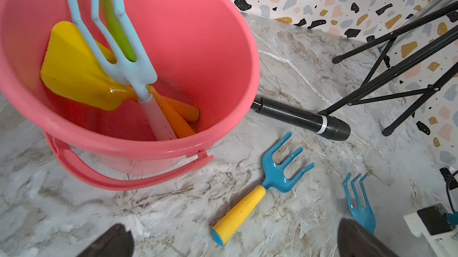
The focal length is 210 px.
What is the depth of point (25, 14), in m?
0.166
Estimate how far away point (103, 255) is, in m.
0.075
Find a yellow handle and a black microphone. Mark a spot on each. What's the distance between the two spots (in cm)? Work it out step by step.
Yellow handle: at (233, 219), depth ≈ 30.0 cm
Black microphone: at (326, 125), depth ≈ 42.1 cm
Difference across the image ≈ 21.6 cm
Depth difference = 42.1 − 30.0 = 12.1 cm
Total distance = √(difference across the image² + depth difference²) = √(21.6² + 12.1²) = 24.8 cm
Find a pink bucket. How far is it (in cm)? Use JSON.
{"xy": [191, 27], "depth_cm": 27.6}
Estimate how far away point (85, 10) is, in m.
0.217
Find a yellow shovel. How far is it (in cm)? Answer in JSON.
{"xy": [73, 76], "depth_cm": 20.9}
